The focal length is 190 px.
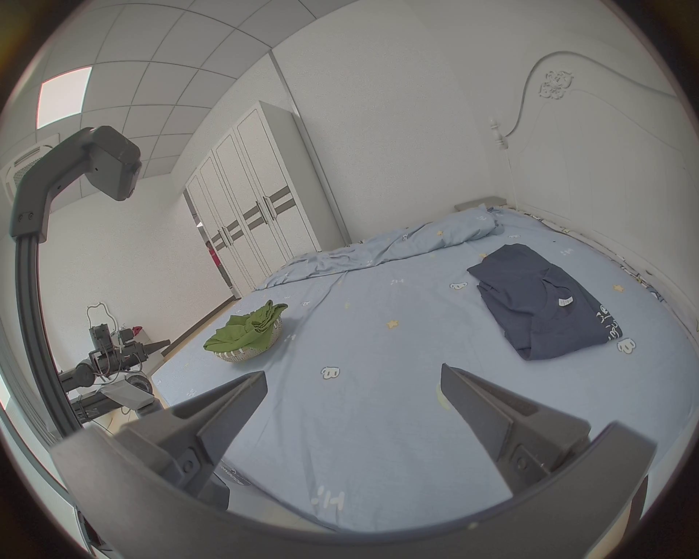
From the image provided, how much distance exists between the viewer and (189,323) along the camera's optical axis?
8.145 feet

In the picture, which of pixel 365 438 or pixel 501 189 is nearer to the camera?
pixel 365 438

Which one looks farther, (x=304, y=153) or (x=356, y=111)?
(x=304, y=153)

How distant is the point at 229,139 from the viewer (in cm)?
138.5

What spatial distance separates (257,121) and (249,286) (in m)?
1.859

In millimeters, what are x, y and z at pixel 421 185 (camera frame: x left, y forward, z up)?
(-673, 1555, 879)

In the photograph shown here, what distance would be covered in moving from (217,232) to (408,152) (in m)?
2.321

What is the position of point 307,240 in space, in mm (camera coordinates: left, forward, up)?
(374, 1674, 363)

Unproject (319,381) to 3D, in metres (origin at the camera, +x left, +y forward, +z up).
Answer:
(0.066, 0.387, -0.224)

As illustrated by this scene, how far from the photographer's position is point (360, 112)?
1.395 metres

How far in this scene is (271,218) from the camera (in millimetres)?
1677

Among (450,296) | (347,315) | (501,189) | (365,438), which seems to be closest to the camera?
(365,438)

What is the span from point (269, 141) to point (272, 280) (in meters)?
1.196

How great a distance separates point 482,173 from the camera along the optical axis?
51.68 inches

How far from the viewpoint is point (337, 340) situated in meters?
0.506

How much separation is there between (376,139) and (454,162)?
28.79 inches

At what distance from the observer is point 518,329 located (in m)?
0.281

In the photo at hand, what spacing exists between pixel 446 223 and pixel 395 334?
696 millimetres

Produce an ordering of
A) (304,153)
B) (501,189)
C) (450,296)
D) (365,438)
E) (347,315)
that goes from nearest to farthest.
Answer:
(365,438), (450,296), (347,315), (501,189), (304,153)

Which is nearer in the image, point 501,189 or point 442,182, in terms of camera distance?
point 501,189

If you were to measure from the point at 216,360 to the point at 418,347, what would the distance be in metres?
0.734

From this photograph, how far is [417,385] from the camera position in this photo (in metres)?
0.297

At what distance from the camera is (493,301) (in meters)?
0.385
